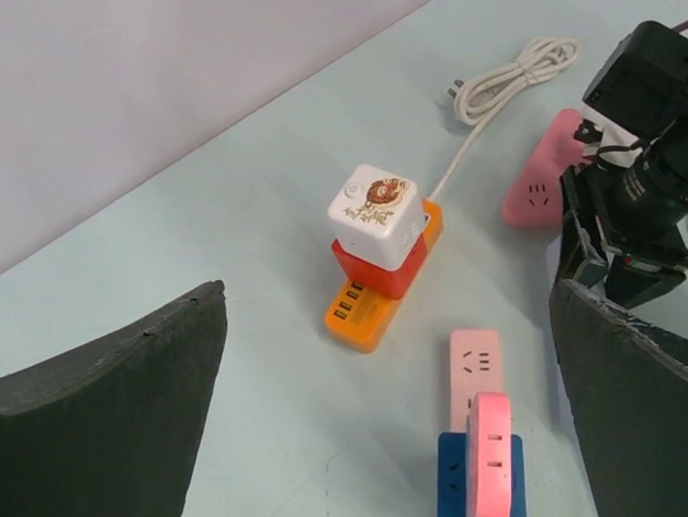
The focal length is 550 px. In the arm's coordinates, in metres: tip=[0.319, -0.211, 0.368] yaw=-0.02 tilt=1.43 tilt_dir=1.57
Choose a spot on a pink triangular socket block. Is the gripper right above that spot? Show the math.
Pink triangular socket block: pixel (530, 205)
Where the gripper would land: (443, 460)
Offset right in the image ~ 0.094 m
Offset up in the image ~ 0.235 m
Image right, in the arm's axes = (cos(yaw), sin(yaw)) = (cos(-0.02), sin(-0.02)) = (1.000, -0.020)
Image up, in the arm's axes = (-sin(yaw), cos(yaw)) = (0.020, 1.000)
Move = offset right * image right + offset up * image up = 0.094 * (1.000, -0.020) + 0.235 * (0.020, 1.000) = (0.099, 0.233) m
Goal = tip + move = (0.319, -0.211) + (0.099, 0.233) = (0.418, 0.022) m
Distance to move = sqrt(0.099**2 + 0.233**2) = 0.253 m
Lined up (within 0.02 m)? 0.253 >= 0.02, so no
